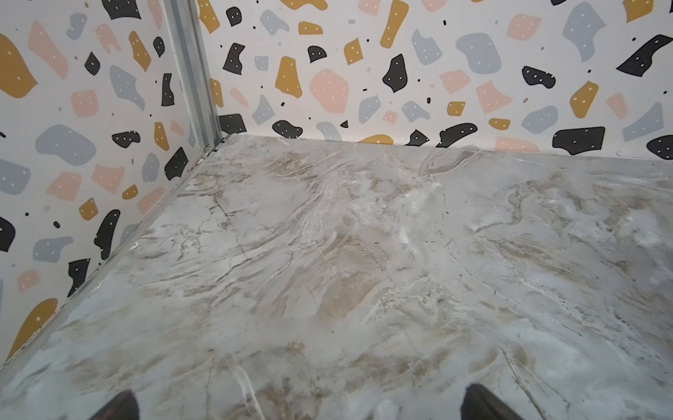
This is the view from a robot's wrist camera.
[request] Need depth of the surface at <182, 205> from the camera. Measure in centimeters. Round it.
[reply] 36 cm
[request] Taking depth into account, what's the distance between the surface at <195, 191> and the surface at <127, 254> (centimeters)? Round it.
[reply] 11 cm
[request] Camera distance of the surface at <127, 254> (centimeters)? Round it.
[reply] 29 cm
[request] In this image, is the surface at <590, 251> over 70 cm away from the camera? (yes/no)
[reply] No
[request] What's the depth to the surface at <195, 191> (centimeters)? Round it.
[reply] 38 cm
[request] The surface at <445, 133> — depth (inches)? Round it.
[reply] 20 in
